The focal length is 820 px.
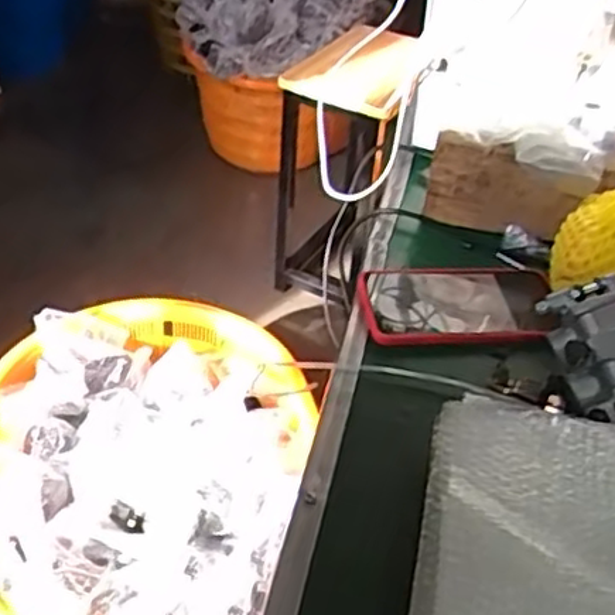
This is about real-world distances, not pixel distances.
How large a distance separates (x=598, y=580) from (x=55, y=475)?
0.844m

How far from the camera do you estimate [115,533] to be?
1.009m

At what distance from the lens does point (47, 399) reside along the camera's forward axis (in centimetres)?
118.0

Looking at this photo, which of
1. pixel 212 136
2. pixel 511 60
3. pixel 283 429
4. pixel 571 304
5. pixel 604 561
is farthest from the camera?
pixel 212 136

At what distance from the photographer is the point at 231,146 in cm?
217.3

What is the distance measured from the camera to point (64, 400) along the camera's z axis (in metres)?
1.194

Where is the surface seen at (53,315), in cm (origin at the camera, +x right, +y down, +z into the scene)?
(-37.8, 1.2, 122.9)

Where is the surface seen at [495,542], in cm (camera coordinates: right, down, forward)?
(10.2, 12.7, 44.4)

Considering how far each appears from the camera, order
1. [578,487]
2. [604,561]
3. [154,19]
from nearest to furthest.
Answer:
[604,561]
[578,487]
[154,19]

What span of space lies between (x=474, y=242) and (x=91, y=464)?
0.657 m

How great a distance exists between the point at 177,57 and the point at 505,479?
2198 millimetres

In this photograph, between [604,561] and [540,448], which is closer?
[604,561]

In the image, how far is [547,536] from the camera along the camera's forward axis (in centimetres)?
44.8

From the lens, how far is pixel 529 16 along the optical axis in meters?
0.699

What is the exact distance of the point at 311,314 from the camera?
1.716 m

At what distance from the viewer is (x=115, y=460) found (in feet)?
3.749

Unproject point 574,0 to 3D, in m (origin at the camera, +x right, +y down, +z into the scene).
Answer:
(0.223, -0.257, 0.679)

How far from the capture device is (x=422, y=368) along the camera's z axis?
0.611 m

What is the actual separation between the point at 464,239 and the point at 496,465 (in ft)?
0.954

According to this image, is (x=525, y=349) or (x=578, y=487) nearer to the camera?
(x=578, y=487)

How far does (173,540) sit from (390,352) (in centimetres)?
52.8

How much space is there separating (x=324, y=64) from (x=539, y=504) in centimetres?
118.3

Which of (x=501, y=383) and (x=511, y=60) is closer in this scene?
(x=501, y=383)
